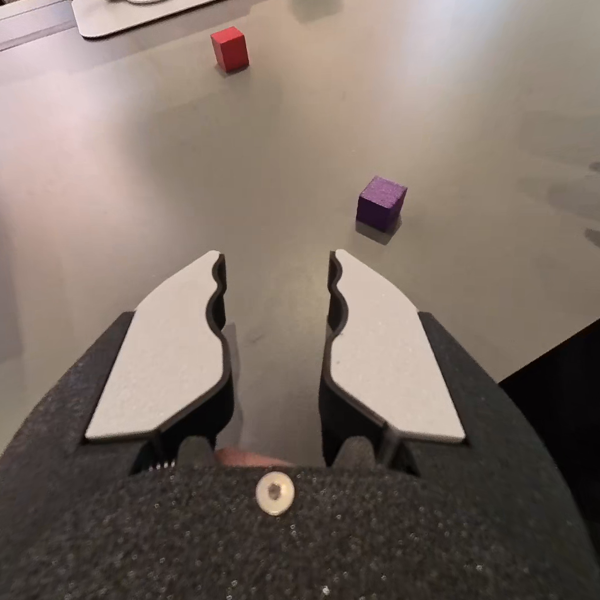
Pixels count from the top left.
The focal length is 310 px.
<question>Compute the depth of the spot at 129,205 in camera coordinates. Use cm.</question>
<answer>21.1 cm</answer>
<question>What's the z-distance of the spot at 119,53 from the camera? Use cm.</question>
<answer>31.9 cm</answer>
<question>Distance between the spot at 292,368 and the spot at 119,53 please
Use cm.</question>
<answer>40.6 cm</answer>
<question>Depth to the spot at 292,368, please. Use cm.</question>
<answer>15.5 cm</answer>
